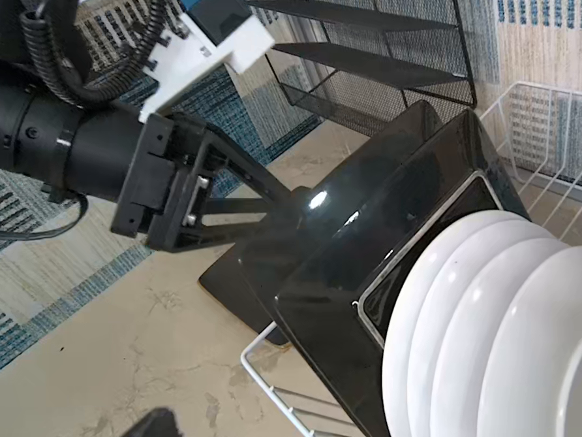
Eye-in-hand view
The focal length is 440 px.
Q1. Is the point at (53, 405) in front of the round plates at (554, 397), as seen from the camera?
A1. no

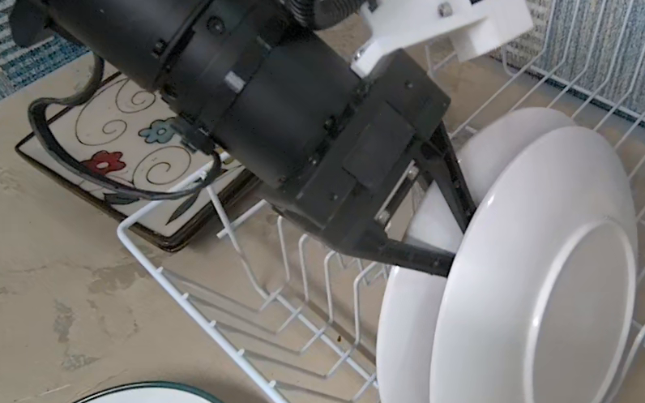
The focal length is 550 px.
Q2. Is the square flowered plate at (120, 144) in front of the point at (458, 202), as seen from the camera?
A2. no

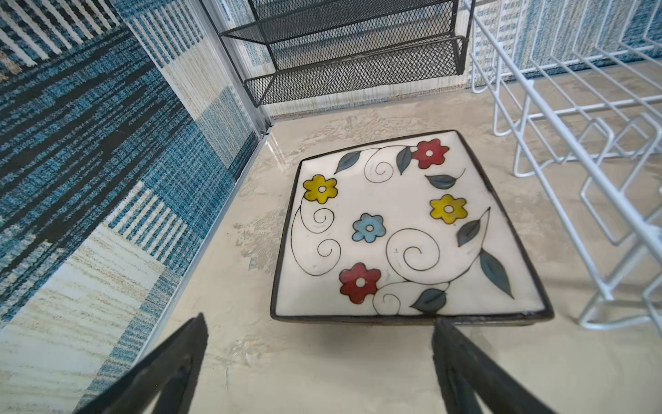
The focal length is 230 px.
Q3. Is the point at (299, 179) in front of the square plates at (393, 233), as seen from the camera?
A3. no

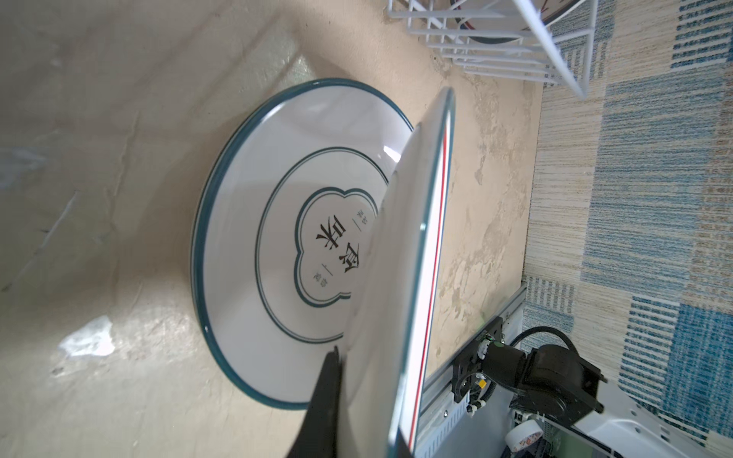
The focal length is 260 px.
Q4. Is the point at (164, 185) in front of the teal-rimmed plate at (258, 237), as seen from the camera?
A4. yes

